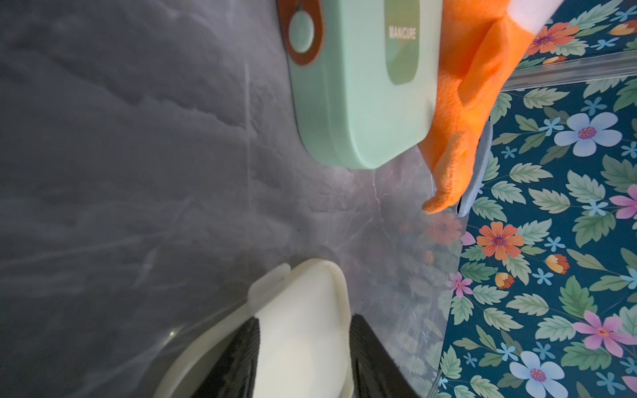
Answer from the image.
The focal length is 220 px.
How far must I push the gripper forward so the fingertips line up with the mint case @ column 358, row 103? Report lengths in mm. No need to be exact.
31 mm
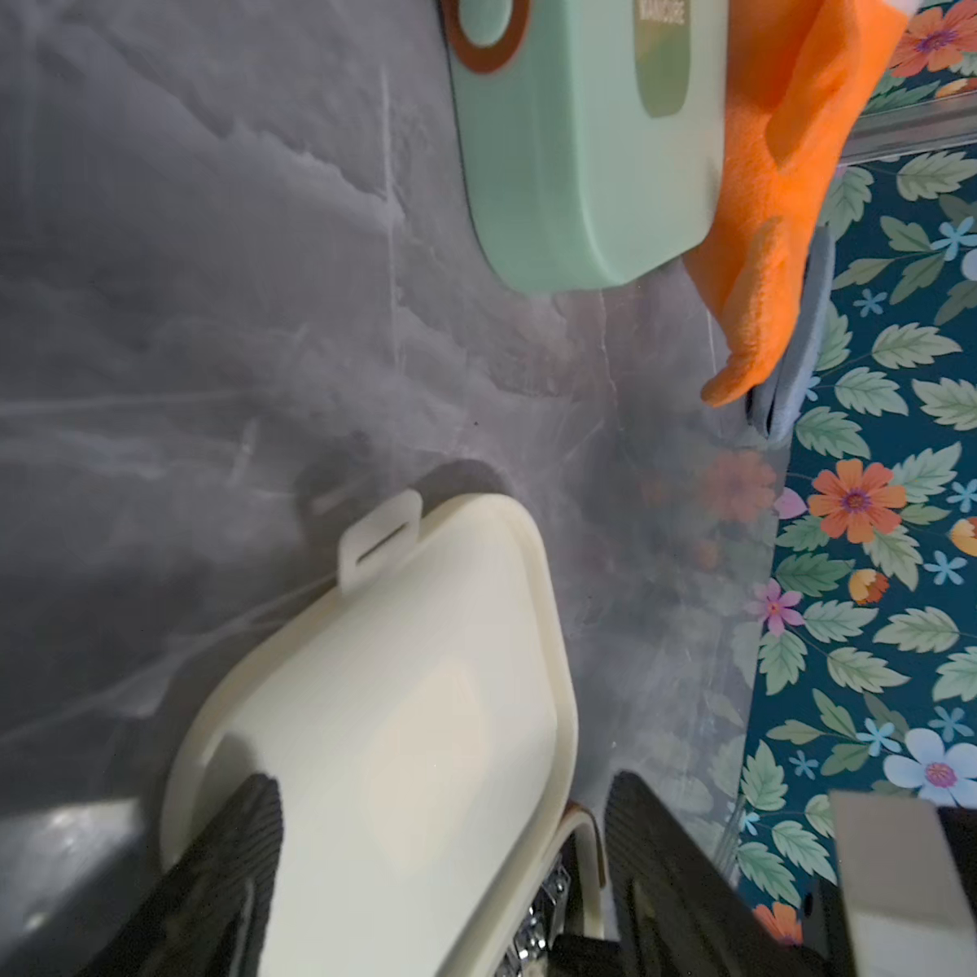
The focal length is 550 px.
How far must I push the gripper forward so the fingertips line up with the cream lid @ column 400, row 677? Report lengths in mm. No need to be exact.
31 mm
